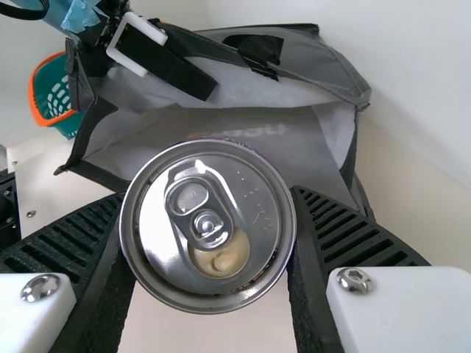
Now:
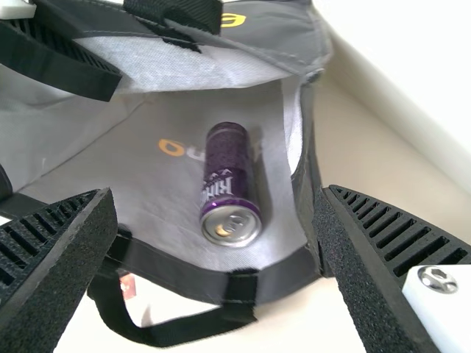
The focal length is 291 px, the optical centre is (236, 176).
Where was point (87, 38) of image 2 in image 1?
[194, 57]
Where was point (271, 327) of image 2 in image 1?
hidden
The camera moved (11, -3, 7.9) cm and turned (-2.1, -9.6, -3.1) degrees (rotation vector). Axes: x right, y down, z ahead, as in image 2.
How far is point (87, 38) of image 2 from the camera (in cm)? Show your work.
In image 1: (194, 57)
Lens distortion: small
With the camera's turn undone = (194, 57) rotated by (2.1, 9.6, 3.1) degrees = (250, 45)
Shift in x = 250 - 87 = 163 px
Pixels from centre = 250 - 236 = 14 px
Depth = (focal length * move right - pixels from centre * move ahead) / shift = (291 * 11 - 14 * 7.9) / 163 = (3201 - 110.6) / 163 = 3090.4 / 163 = 19.0 cm
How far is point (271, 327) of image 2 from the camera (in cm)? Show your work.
In image 1: hidden, so can't triangulate
Depth: about 27.5 cm
